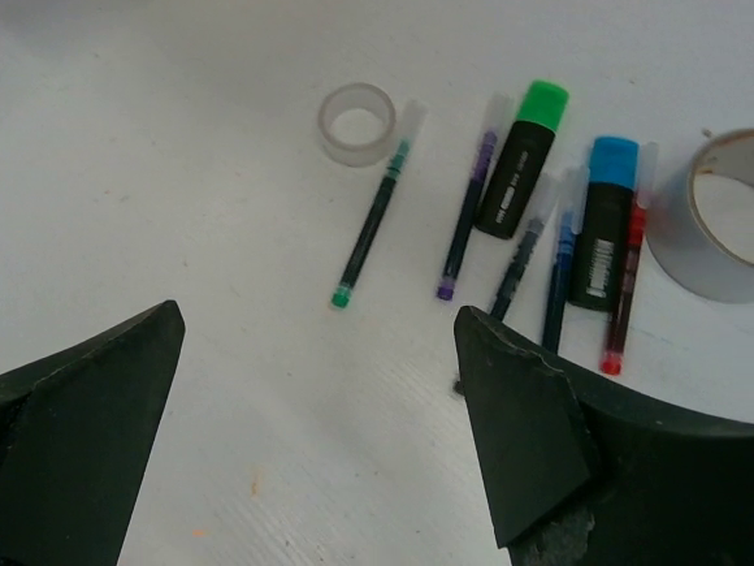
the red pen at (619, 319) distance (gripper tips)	0.20 meters
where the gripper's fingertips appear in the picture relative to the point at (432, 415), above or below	above
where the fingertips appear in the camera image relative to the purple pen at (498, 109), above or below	below
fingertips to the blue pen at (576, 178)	0.23 meters
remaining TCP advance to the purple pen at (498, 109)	0.21 meters
